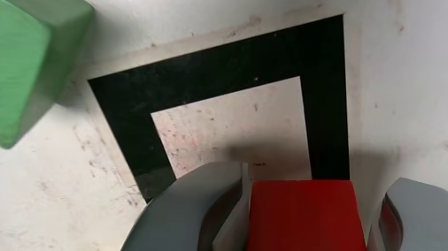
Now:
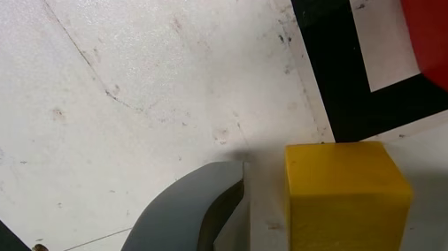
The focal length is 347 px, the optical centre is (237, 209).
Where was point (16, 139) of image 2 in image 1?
out of view
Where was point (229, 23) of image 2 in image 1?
[87, 190]
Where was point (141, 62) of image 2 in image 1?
[12, 205]
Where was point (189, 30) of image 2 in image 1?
[54, 190]
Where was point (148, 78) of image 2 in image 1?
[19, 216]
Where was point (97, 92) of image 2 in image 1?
out of view
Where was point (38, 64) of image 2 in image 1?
out of view
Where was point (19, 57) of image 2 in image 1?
out of view
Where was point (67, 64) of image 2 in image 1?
out of view
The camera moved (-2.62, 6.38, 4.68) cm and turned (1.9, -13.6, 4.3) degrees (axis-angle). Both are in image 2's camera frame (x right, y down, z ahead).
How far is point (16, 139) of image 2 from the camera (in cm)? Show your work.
Same point in image 1: out of view, so can't triangulate
Estimated depth ≈ 14.6 cm
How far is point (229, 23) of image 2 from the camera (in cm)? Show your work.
Same point in image 1: (87, 190)
Lens distortion: small
With the camera's turn undone = (87, 190) rotated by (-1.9, 13.6, -4.3) degrees = (177, 210)
Disparity in y = 210 − 23 = 187 px
Pixels from centre = 210 − 209 = 1 px
Depth = (focal length × move down − pixels from centre × move ahead) / disparity = (347 × 6.38 − 1 × 4.68) / 187 = (2213.86 − 4.68) / 187 = 2209.18 / 187 = 11.8 cm
